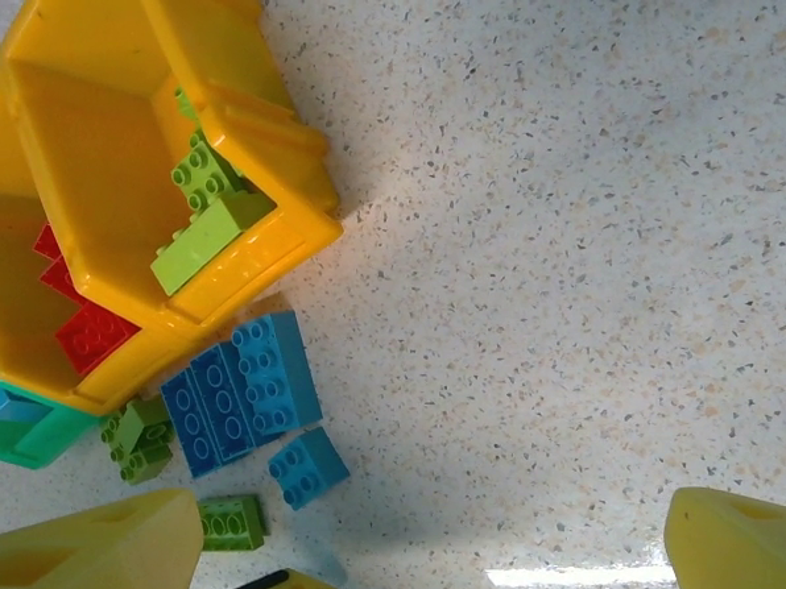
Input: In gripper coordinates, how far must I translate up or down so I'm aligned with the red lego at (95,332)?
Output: 73 mm down
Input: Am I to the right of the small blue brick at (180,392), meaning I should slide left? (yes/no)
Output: yes
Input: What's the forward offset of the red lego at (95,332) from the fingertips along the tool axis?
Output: 210 mm
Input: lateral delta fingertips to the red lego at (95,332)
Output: 205 mm left
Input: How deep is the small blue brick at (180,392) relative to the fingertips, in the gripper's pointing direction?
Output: 197 mm
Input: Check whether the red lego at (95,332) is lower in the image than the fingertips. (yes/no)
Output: no
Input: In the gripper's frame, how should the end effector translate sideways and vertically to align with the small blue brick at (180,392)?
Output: 153 mm left, 107 mm down
